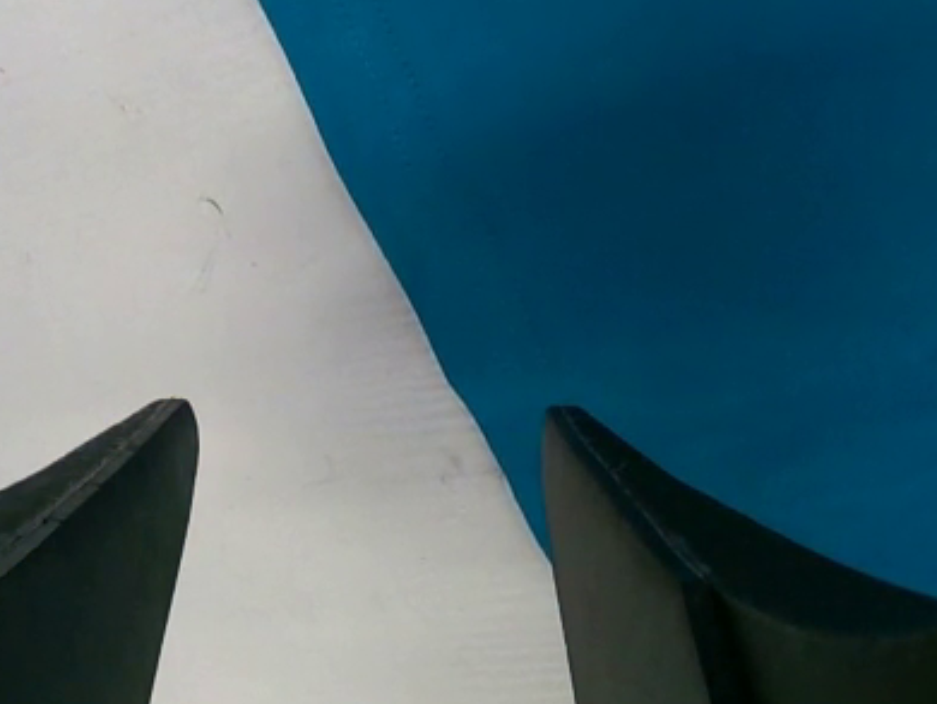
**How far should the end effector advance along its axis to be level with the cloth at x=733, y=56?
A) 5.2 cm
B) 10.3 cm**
A) 5.2 cm

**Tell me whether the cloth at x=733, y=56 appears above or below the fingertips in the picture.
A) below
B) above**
B) above

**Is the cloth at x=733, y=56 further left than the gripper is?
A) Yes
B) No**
B) No

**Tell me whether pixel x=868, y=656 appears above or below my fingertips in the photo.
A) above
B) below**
B) below

